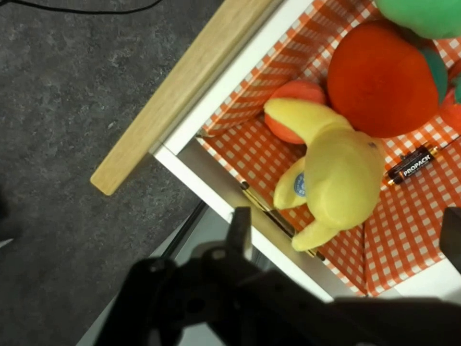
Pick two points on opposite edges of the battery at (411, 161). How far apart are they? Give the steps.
Actual span ≈ 5.0 cm
Edges: (387, 180), (434, 145)
Apparent span = √((434 - 387)² + (180 - 145)²) = 59 px
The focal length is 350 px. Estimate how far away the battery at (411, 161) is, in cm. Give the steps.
Distance from the camera = focal length × actual span / apparent span = 350 × 5.0 / 59 = 29.7 cm
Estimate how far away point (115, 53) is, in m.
1.10
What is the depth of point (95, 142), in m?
1.26
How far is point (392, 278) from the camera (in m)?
0.27
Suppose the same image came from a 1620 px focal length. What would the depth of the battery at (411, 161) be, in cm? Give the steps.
Distance from the camera = focal length × actual span / apparent span = 1620 × 5.0 / 59 = 137.3 cm
